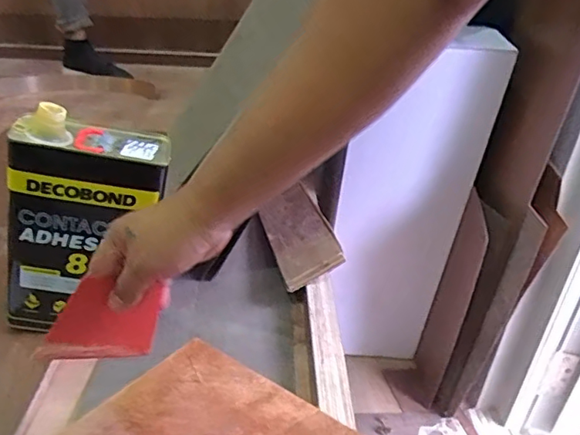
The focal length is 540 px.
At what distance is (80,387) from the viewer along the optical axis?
59.2 cm

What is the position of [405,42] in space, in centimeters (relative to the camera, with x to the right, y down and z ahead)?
(7.7, -11.9, 38.7)

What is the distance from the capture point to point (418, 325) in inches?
44.67

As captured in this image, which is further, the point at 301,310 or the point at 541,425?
the point at 541,425

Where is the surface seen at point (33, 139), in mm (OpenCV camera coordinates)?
(-263, -80, 534)

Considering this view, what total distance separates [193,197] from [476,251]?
65.9 cm

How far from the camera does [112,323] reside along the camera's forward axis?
0.47 meters

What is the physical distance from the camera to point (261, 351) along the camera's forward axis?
2.203ft

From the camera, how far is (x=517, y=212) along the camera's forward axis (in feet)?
3.05

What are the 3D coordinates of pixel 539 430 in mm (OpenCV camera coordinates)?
(489, 423, 1100)

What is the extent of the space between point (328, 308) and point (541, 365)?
53.6 cm

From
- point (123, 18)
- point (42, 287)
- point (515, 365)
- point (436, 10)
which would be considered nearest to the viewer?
point (436, 10)

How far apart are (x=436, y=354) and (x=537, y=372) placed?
0.18m

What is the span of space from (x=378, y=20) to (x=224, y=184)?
6.16 inches

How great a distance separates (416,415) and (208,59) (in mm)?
1367

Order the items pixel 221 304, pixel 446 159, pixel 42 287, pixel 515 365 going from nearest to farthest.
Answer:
pixel 42 287 < pixel 221 304 < pixel 446 159 < pixel 515 365

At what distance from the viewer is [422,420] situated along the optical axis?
104.1cm

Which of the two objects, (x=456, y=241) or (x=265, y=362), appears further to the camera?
(x=456, y=241)

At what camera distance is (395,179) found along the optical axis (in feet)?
3.08

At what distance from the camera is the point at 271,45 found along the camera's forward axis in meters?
1.20

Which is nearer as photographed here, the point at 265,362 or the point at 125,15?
the point at 265,362

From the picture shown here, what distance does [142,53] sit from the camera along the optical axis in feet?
5.95

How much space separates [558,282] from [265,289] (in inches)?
19.41
